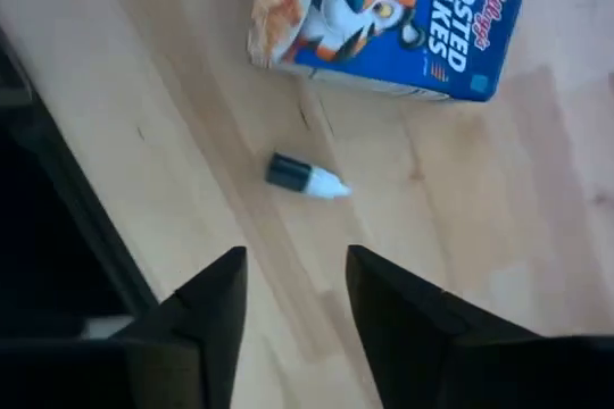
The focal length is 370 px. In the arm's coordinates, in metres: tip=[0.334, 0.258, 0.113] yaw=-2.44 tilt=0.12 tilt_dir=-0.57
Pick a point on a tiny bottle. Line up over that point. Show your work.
Tiny bottle: at (305, 177)
Going straight down, the gripper lands at: (295, 192)
Gap right in the picture ~ 0.005 m
Gap up in the picture ~ 0.009 m
Picture right, in the arm's axes = (cos(yaw), sin(yaw)) = (cos(-2.44), sin(-2.44)) = (-0.764, -0.645)
Picture up, in the arm's axes = (-sin(yaw), cos(yaw)) = (0.645, -0.764)
Move = gap right * picture right + gap up * picture up = 0.005 * (-0.764, -0.645) + 0.009 * (0.645, -0.764) = (0.002, -0.010) m
Target = tip + move = (0.334, 0.258) + (0.002, -0.010) = (0.336, 0.248) m
Length of the move = sqrt(0.002**2 + (-0.010)**2) = 0.010 m
Already lined up (within 0.02 m)? 0.010 < 0.02, so yes
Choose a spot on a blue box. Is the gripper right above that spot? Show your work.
Blue box: at (386, 41)
Going straight down, the gripper lands at: (295, 192)
Gap right in the picture ~ 0.039 m
Gap up in the picture ~ 0.076 m
Picture right, in the arm's axes = (cos(yaw), sin(yaw)) = (cos(-2.44), sin(-2.44)) = (-0.764, -0.645)
Picture up, in the arm's axes = (-sin(yaw), cos(yaw)) = (0.645, -0.764)
Move = gap right * picture right + gap up * picture up = 0.039 * (-0.764, -0.645) + 0.076 * (0.645, -0.764) = (0.019, -0.083) m
Target = tip + move = (0.334, 0.258) + (0.019, -0.083) = (0.353, 0.175) m
Length of the move = sqrt(0.019**2 + (-0.083)**2) = 0.085 m
Lined up (within 0.02 m)? 0.085 >= 0.02, so no
